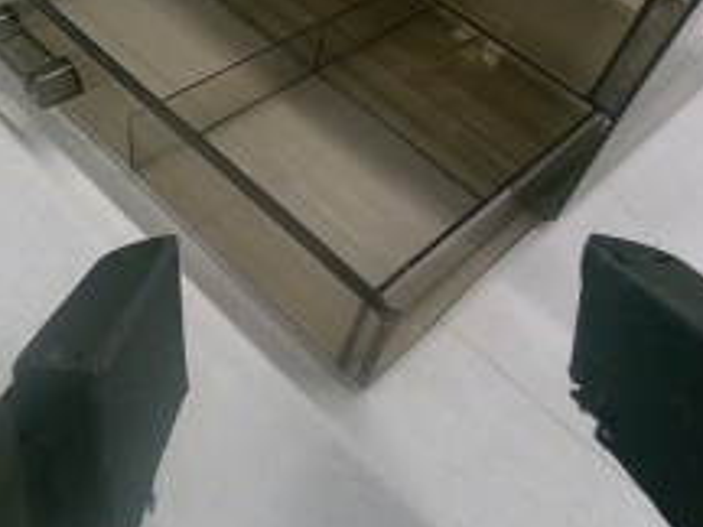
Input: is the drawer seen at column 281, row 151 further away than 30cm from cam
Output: No
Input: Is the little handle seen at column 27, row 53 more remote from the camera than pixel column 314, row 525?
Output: Yes
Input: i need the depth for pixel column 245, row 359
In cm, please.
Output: 15.3cm
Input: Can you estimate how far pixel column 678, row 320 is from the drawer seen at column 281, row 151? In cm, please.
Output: 13.3cm
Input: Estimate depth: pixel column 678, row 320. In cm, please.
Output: 7.5cm
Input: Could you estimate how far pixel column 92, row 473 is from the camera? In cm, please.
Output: 6.9cm
